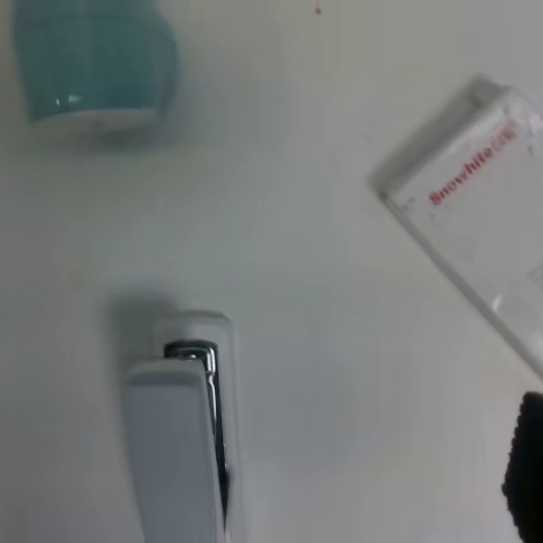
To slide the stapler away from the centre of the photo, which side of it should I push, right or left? right
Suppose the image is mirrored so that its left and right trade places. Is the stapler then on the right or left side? right
